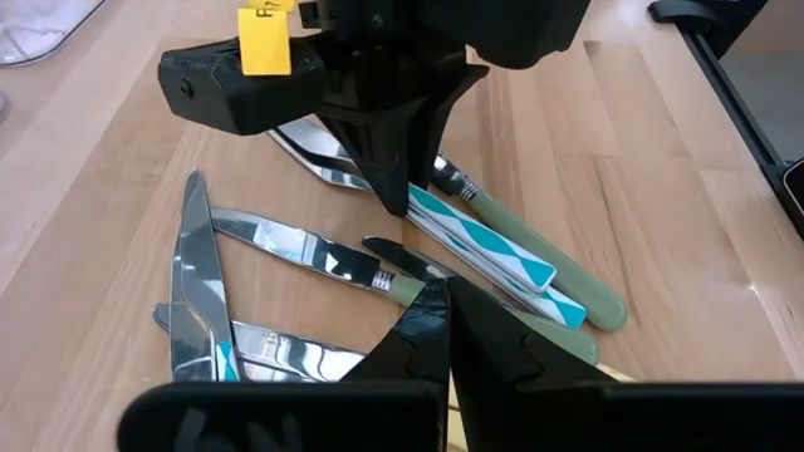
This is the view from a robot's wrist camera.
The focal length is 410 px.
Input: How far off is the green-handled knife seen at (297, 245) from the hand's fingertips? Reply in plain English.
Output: From the fingertips, the distance to the green-handled knife seen at (297, 245) comes to 0.122 meters.
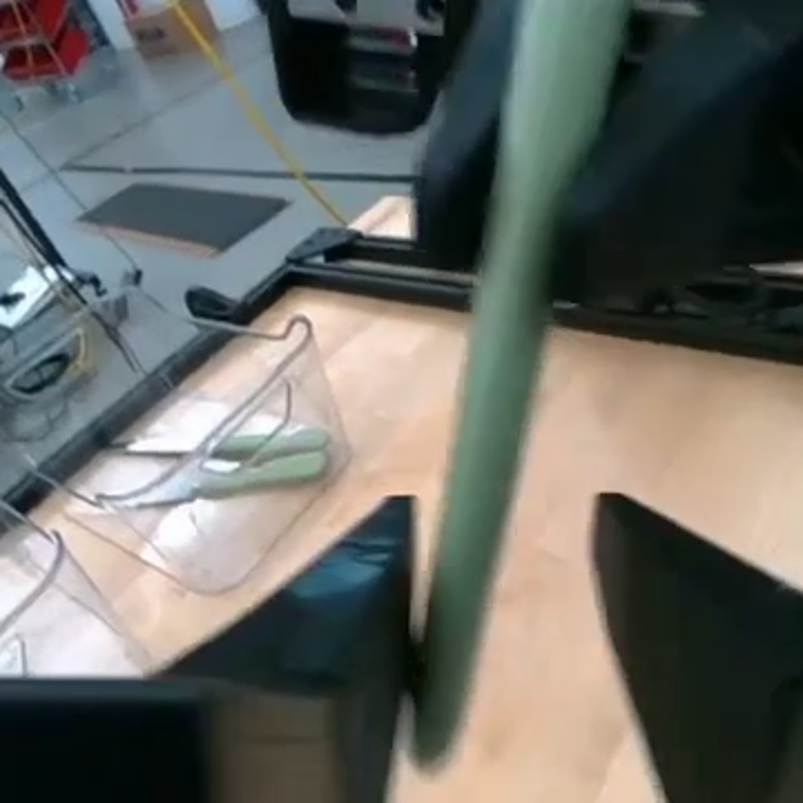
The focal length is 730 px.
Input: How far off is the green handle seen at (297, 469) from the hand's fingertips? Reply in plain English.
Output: From the fingertips, the distance to the green handle seen at (297, 469) comes to 0.433 meters.
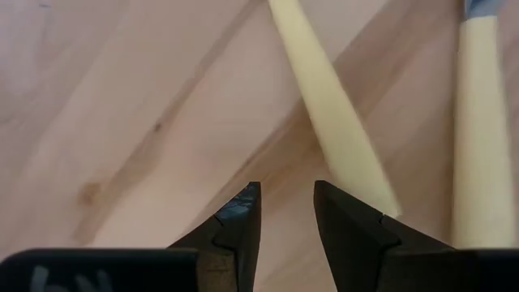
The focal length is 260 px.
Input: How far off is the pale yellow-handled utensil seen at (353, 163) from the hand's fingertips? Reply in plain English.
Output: From the fingertips, the distance to the pale yellow-handled utensil seen at (353, 163) comes to 0.032 meters.
